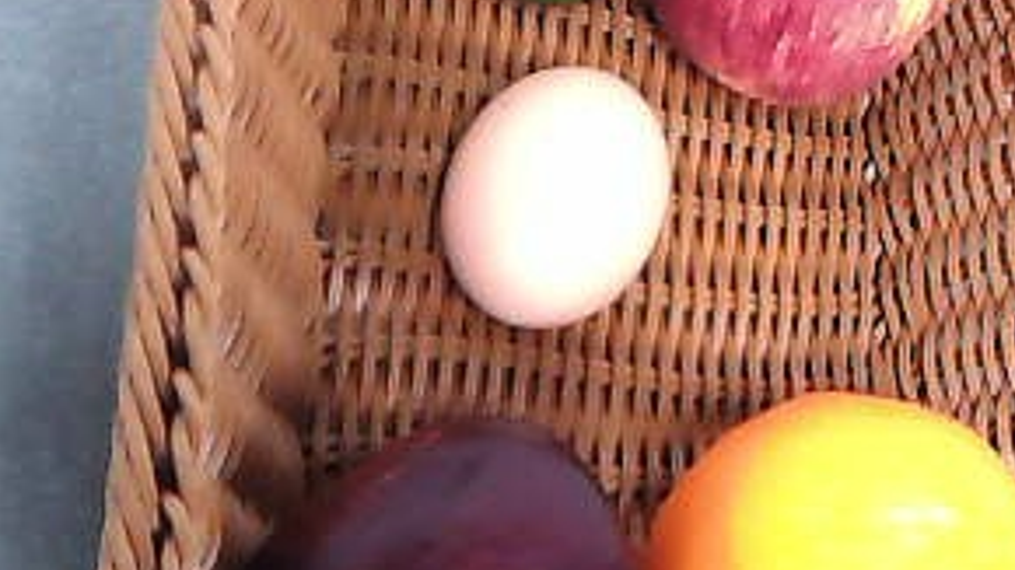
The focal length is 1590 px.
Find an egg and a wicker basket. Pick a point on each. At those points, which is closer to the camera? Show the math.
Egg: at (561, 176), depth: about 30.7 cm
Wicker basket: at (932, 246), depth: about 36.5 cm
Compare the depths: 30.7 < 36.5
Closer: egg
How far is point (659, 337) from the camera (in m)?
0.347
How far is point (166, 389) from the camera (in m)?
0.249
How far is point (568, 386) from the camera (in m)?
0.335
